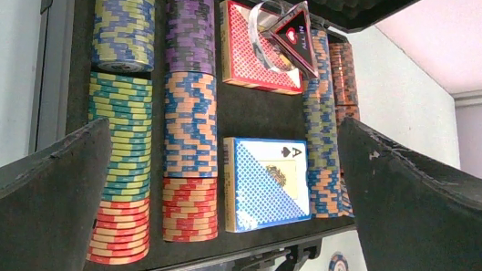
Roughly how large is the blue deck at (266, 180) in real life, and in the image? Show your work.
Physical size: about 6.4 cm
Edge pixels: (265, 138), (268, 227)
Size in pixels = sqrt((268 - 265)^2 + (227 - 138)^2) = 89 px
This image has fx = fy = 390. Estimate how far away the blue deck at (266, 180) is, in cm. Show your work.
Depth = focal length * physical size / size in pixels = 390 * 6.4 / 89 = 28.0 cm
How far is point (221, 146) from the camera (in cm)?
27.9
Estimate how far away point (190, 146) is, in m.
0.25
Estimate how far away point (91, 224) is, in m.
0.13
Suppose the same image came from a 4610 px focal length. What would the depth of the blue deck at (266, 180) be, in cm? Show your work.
Depth = focal length * physical size / size in pixels = 4610 * 6.4 / 89 = 331.5 cm
